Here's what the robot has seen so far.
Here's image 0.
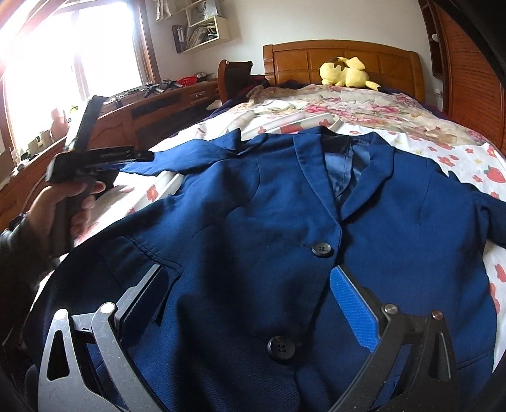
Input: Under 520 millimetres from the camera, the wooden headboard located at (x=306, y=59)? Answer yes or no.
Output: no
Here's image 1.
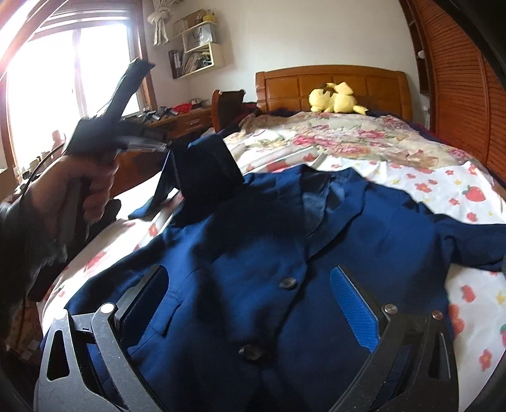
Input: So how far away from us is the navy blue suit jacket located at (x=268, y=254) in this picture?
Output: Depth: 257 millimetres.
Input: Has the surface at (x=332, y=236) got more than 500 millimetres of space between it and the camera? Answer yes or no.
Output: no
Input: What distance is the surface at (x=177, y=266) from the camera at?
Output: Approximately 244 millimetres.
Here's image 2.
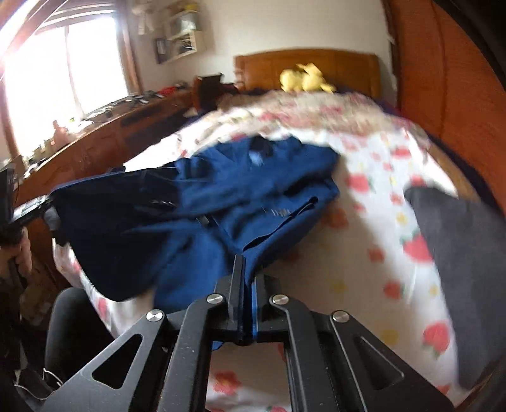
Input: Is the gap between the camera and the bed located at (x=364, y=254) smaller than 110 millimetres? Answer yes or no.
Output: no
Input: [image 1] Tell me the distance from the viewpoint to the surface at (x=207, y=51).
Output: 1387 millimetres from the camera.
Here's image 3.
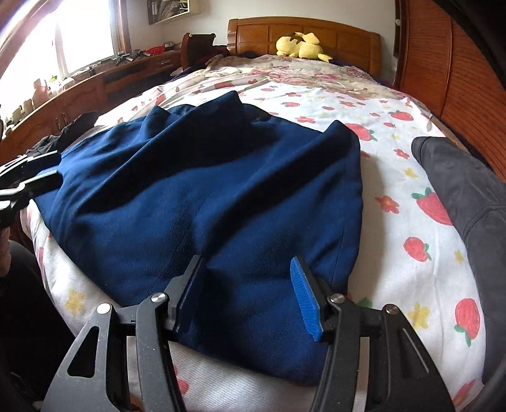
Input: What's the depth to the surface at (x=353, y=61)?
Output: It's roughly 1081 millimetres from the lens.
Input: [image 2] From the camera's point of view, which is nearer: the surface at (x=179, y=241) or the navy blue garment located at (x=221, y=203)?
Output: Going with the surface at (x=179, y=241).
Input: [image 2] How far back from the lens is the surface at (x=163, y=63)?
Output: The camera is 1563 millimetres from the surface at (x=163, y=63).
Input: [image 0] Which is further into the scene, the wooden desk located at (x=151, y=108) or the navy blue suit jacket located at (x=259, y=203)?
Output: The wooden desk, I'd say.
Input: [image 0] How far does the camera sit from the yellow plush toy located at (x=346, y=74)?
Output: The camera is 985 millimetres from the yellow plush toy located at (x=346, y=74).
